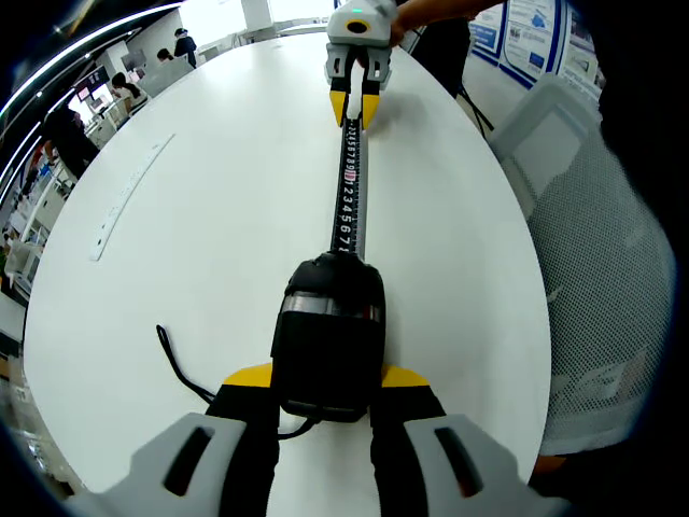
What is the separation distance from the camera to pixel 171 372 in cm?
14.3

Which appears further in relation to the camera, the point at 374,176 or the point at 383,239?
the point at 374,176

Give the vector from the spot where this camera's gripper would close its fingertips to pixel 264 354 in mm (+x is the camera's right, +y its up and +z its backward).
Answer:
(-57, -10, -37)

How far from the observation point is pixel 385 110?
0.980ft

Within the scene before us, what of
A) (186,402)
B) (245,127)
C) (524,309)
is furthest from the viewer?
(245,127)

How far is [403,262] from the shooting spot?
182 millimetres

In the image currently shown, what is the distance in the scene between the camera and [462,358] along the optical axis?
0.145 meters

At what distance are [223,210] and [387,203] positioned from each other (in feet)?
0.550

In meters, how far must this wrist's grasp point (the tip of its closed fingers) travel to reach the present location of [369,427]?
0.061

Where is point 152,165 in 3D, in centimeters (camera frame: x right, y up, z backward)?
(-33.4, 17.6, -28.2)

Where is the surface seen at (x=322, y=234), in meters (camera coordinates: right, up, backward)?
(-0.012, 0.025, -0.196)

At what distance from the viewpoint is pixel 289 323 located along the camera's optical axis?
0.085 metres

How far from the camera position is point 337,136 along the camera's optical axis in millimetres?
264

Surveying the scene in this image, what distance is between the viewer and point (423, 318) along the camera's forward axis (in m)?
0.161

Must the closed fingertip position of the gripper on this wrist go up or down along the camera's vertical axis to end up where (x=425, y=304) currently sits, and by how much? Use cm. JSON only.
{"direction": "up", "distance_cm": 2.6}

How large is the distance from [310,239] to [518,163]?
345mm

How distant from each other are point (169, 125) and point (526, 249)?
2.319 ft

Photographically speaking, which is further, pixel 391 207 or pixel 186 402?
pixel 391 207

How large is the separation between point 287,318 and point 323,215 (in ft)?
0.445

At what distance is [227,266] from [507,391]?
10.54 inches

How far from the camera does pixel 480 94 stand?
1.607 meters

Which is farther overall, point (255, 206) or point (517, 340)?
point (255, 206)

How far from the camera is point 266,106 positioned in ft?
1.069

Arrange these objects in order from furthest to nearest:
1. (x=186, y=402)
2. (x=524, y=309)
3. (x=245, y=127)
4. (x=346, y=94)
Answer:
(x=245, y=127)
(x=346, y=94)
(x=524, y=309)
(x=186, y=402)

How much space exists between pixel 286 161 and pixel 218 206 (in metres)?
0.095

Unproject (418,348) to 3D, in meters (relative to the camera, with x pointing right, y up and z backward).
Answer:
(0.060, -0.063, -0.151)

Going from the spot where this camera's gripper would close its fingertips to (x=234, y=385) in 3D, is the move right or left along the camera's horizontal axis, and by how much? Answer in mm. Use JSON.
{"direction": "left", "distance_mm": 49}
